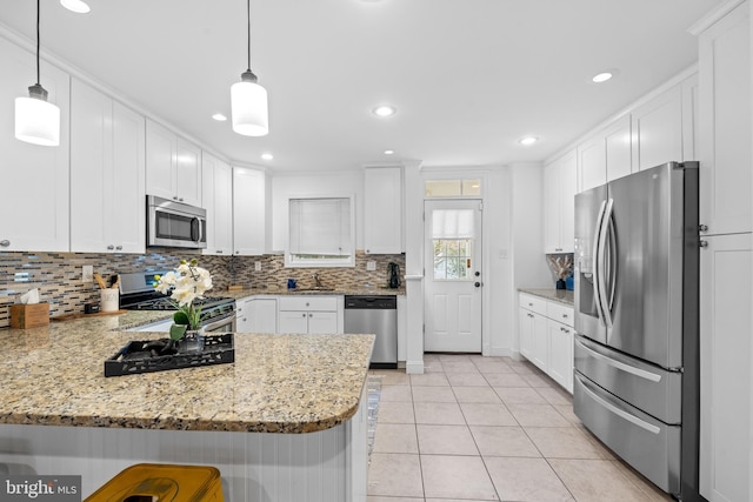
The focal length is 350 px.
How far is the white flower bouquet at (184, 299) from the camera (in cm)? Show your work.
Edges: (181, 262), (180, 340)
True size ≈ 29.5 cm
Size in the image = √((181 − 180)² + (340 − 262)²) = 78 px
Distance = focal length × true size ÷ size in the image = 350 × 29.5 ÷ 78 = 132.4 cm
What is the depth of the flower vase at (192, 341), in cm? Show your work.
Edges: (178, 341), (204, 341)
True size ≈ 10.3 cm
Size in the image = 204 − 178 = 26 px
Distance = focal length × true size ÷ size in the image = 350 × 10.3 ÷ 26 = 138.7 cm
